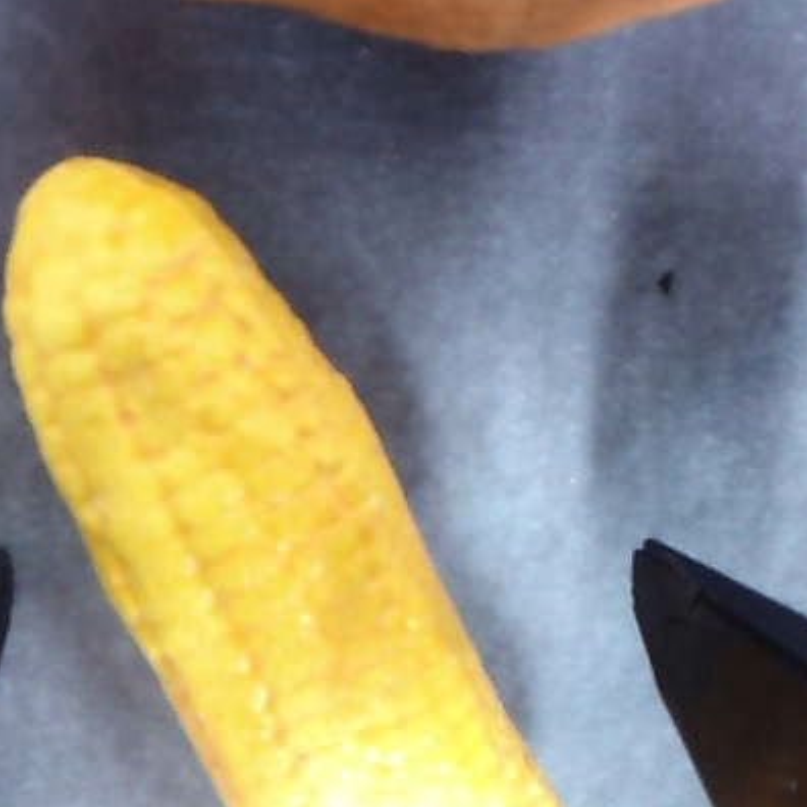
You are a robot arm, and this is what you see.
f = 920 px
Measure the sideways offset of the bumpy yellow corn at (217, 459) from the jaws. Use a full sentence.
Answer:
The side offset from the fingertips to the bumpy yellow corn works out to 12 millimeters left.
How far is the bumpy yellow corn from where the picture was taken? Use a full sentence.
Answer:
From the viewpoint of this photo, the bumpy yellow corn is 101 millimeters away.
wrist view, how much up or down to line the jaws with the bumpy yellow corn? Use a full sentence.
Answer:
In the gripper's own frame, the bumpy yellow corn's up/down displacement from the approach line is 29 millimeters up.
